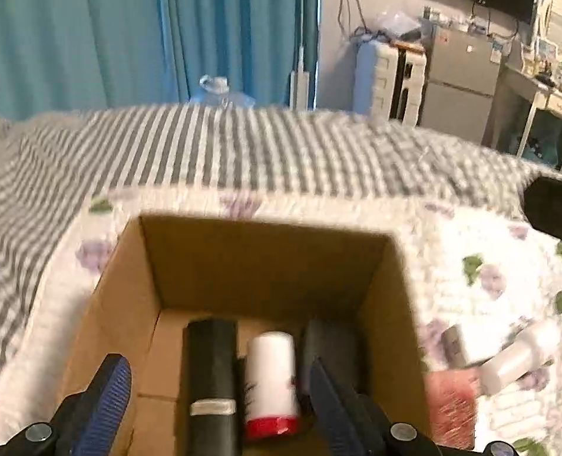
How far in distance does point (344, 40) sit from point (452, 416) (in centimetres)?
207.1

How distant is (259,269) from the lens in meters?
0.265

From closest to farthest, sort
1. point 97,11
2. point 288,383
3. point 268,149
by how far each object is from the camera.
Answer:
point 288,383 < point 268,149 < point 97,11

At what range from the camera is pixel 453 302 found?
32.6 centimetres

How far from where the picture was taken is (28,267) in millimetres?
303

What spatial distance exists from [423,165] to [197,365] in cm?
38.3

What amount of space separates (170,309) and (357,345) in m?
0.161

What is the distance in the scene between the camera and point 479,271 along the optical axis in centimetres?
35.9

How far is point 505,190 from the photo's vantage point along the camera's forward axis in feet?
1.574

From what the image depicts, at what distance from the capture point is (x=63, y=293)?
0.917ft

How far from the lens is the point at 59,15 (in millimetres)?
941

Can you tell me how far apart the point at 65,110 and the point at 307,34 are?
143.6cm

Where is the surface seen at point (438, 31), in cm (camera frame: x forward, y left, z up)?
(144.3, -79.1, 94.9)

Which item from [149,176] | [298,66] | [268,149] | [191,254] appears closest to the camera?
[191,254]

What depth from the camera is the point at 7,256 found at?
318 mm

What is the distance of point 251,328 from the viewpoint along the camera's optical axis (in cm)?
29.0

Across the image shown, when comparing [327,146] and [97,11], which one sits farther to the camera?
[97,11]

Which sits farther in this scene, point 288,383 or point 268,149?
point 268,149

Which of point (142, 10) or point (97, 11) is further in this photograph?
point (142, 10)

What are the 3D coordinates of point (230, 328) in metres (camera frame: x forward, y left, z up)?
(0.278, 0.039, -0.080)

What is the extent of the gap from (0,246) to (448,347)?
0.488 m

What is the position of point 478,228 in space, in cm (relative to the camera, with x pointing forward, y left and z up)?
(39.1, -24.0, 0.6)

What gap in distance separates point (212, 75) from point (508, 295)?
215.0cm
